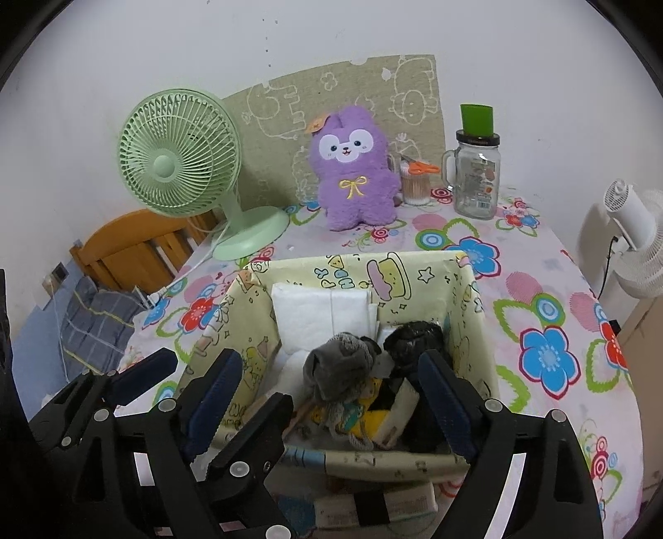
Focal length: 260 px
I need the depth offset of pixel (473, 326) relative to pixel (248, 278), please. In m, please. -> -0.089 meters
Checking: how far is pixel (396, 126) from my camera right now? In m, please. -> 0.410 meters
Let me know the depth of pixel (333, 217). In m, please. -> 0.415 meters
